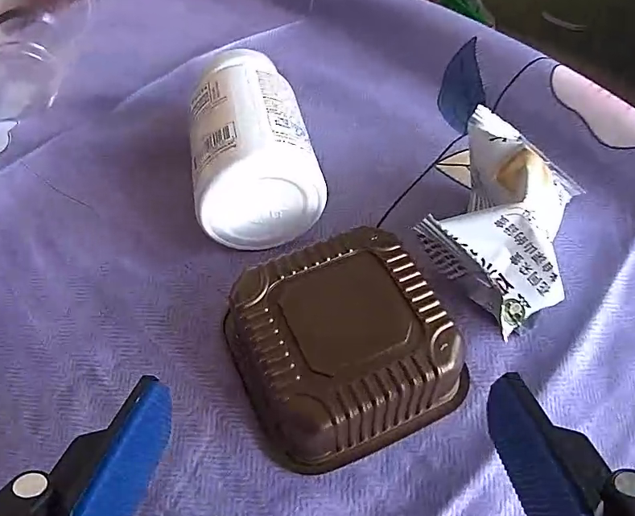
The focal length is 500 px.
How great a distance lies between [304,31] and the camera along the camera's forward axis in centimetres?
27.7

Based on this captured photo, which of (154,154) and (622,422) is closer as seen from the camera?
(622,422)

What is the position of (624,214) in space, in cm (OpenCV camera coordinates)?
(13.3, -1.9, 18.5)

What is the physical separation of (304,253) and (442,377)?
0.055 meters

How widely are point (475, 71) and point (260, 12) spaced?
0.498 ft

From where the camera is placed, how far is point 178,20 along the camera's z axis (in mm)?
298

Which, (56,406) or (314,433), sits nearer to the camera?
(314,433)

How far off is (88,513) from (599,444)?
147 millimetres

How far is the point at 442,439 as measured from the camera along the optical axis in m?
0.141

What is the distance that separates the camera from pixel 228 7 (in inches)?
11.98

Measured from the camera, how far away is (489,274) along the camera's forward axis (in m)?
0.148

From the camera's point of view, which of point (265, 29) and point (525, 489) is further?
point (265, 29)

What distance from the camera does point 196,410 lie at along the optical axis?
149mm

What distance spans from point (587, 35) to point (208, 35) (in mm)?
1499

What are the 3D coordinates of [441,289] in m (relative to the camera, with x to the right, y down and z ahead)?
(0.044, 0.011, 0.172)

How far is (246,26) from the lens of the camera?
28.6 centimetres

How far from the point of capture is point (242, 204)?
17.3cm

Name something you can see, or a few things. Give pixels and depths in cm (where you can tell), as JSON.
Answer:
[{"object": "brown ribbed plastic tray", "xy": [346, 346], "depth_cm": 13.2}, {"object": "white pill bottle", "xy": [252, 147], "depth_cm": 15.9}, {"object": "torn white snack wrapper", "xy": [505, 228], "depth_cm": 14.9}, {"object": "clear plastic cup", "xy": [30, 30]}]
